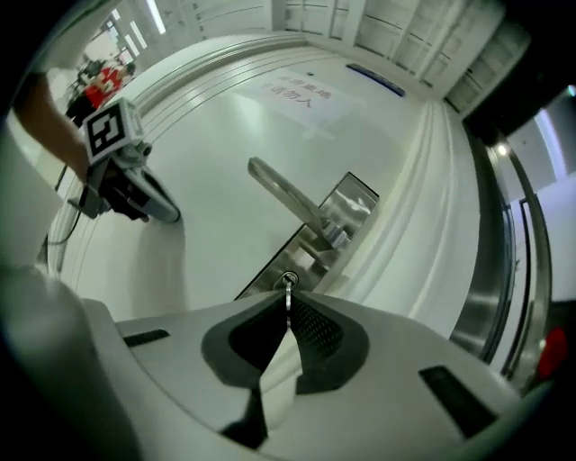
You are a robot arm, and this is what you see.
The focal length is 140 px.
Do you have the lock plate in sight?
yep

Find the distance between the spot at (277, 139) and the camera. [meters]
The depth is 0.238 meters.

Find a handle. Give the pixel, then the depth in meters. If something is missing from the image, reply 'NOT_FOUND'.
(281, 191), 0.137 meters

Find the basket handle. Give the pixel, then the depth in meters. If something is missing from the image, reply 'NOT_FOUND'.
NOT_FOUND

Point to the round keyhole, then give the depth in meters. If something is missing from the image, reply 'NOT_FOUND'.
(289, 279), 0.174 meters

